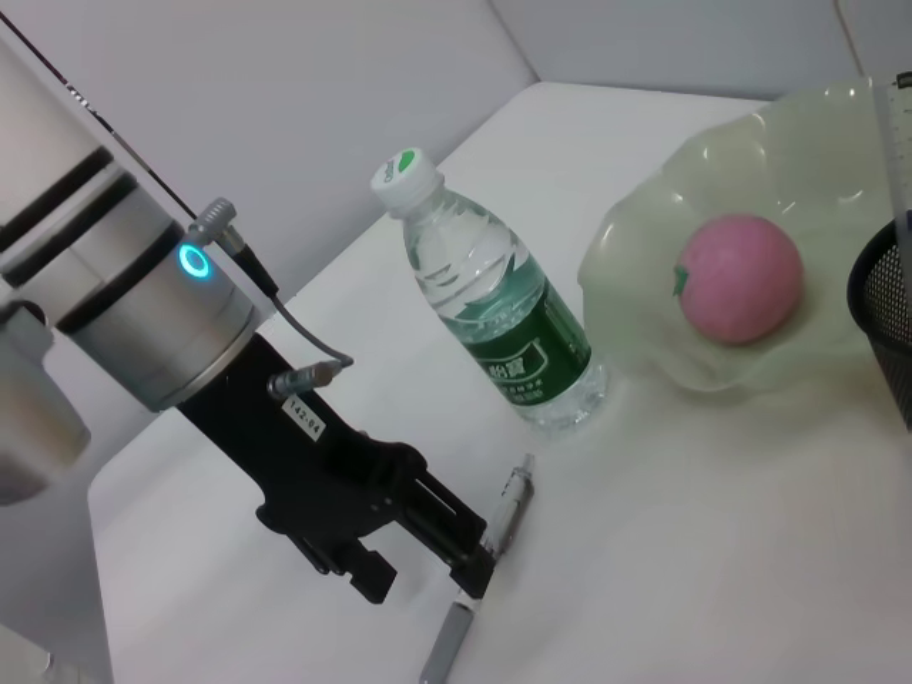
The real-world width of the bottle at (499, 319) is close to 58 mm.
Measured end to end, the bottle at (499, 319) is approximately 179 mm.
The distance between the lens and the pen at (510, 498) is 465 mm.
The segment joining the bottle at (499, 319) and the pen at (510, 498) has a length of 98 mm.
